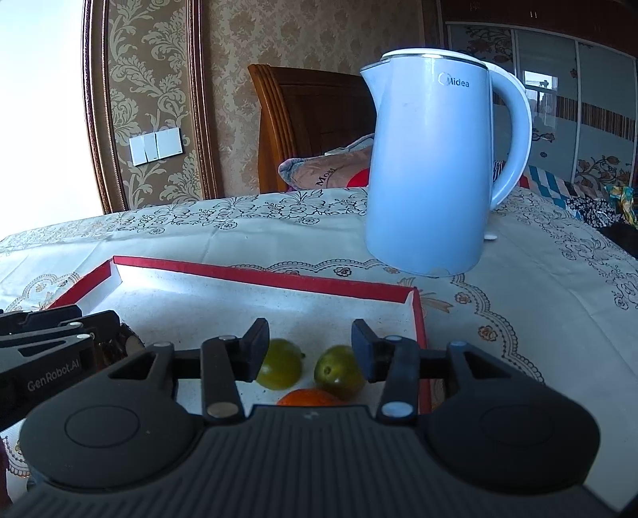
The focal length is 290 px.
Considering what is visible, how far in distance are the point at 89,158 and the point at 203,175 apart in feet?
1.366

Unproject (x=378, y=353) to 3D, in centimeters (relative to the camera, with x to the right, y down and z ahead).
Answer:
(2.4, 3.5, 9.6)

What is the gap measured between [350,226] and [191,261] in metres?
0.218

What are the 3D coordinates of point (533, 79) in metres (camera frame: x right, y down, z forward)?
(2.450, -1.884, 2.130)

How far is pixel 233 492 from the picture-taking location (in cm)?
3.4

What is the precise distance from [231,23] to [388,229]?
1.098m

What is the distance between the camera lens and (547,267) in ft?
0.950

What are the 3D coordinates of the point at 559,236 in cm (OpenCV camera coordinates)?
(41.1, -2.6, 36.1)

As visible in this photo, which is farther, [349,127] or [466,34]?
[466,34]

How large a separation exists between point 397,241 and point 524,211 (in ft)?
1.127

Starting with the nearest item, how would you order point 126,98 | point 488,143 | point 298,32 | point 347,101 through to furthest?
1. point 488,143
2. point 126,98
3. point 298,32
4. point 347,101

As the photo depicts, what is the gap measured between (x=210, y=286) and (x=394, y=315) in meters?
0.166

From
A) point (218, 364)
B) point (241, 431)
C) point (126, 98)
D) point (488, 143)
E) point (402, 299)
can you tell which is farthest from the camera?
point (126, 98)

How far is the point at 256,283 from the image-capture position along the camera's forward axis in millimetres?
253

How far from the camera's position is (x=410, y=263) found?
0.998 ft

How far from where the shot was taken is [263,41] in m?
1.007

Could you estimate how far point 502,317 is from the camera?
0.740 feet

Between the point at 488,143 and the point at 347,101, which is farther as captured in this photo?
the point at 347,101

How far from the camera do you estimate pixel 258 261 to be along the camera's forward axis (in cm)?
33.7

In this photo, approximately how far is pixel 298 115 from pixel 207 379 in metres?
1.221

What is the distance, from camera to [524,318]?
0.722 feet

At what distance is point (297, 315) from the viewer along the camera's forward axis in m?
0.247

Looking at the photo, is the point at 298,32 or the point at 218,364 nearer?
the point at 218,364
